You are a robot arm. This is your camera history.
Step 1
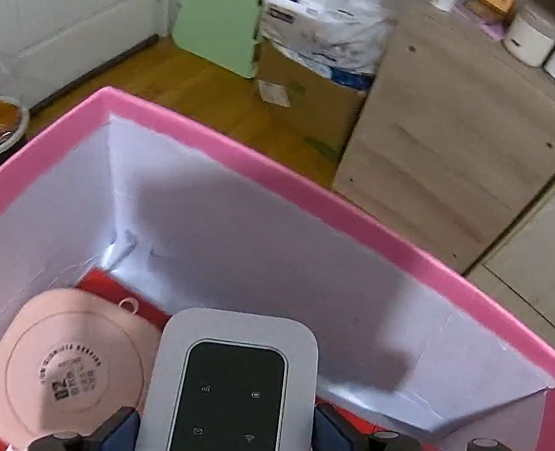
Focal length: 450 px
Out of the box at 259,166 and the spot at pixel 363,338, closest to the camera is the box at 259,166.
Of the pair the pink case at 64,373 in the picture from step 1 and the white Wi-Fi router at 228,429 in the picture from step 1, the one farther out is the pink case.
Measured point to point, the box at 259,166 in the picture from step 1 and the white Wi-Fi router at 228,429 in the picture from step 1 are 3 inches apart.
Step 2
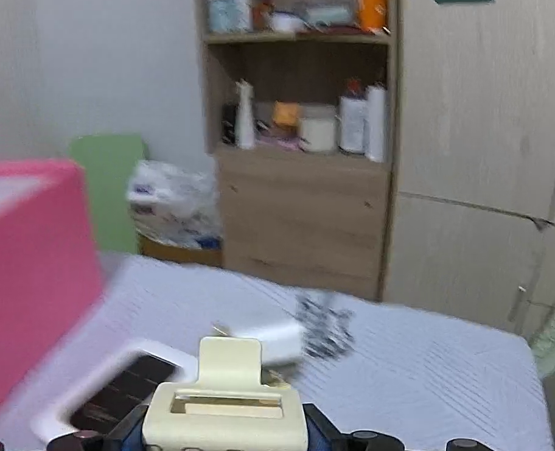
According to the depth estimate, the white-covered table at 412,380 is 11 inches from the camera.
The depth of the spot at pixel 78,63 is 62 inches.
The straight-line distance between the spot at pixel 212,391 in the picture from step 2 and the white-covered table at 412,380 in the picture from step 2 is 7 inches.
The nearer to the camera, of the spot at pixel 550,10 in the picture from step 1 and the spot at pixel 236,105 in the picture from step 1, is the spot at pixel 550,10 in the picture from step 1.
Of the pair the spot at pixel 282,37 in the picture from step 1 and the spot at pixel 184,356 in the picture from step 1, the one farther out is the spot at pixel 282,37 in the picture from step 1.
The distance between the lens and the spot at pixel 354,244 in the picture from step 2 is 46 inches.
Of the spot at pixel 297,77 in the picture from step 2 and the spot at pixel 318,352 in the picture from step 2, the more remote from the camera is the spot at pixel 297,77 in the picture from step 2.
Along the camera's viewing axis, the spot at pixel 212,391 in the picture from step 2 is 5 inches out.
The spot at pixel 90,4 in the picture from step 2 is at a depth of 58 inches.
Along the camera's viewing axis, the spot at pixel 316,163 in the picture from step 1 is 53 inches out.
